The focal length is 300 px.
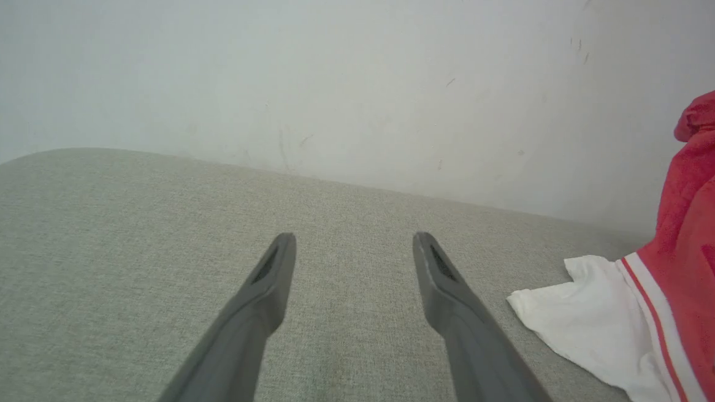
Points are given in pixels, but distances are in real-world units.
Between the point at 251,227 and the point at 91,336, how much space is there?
0.125m

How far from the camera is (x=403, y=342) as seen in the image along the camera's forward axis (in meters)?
0.184

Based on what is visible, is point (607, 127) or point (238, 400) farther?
point (607, 127)

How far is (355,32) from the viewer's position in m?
0.409

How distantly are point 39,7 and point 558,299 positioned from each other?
71.6 centimetres

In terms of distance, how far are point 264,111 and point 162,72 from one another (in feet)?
0.509

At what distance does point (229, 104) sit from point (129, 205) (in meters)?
0.255

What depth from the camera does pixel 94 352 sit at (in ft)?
0.508

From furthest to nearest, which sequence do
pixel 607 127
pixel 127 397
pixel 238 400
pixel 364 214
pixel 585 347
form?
pixel 607 127 > pixel 364 214 > pixel 585 347 > pixel 127 397 > pixel 238 400

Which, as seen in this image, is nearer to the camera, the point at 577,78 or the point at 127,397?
the point at 127,397

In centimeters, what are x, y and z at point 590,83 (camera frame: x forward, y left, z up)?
(43.2, -34.8, 17.5)

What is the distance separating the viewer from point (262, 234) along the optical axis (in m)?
0.255

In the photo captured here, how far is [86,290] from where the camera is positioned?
18.5 centimetres

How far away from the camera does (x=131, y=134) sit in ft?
1.651

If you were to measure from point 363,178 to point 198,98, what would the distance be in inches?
11.42

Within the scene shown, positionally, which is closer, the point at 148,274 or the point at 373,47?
the point at 148,274

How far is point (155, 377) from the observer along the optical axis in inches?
5.89

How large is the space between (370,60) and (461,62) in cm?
13.0

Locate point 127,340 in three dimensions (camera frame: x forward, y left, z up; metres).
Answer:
(0.163, 0.125, -0.076)

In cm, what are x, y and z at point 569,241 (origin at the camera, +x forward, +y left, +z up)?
(34.0, -24.5, -4.7)

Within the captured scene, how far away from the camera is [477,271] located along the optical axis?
0.255 metres

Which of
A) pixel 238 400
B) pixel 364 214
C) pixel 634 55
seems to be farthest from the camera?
pixel 634 55

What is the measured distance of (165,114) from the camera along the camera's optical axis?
48.3 centimetres
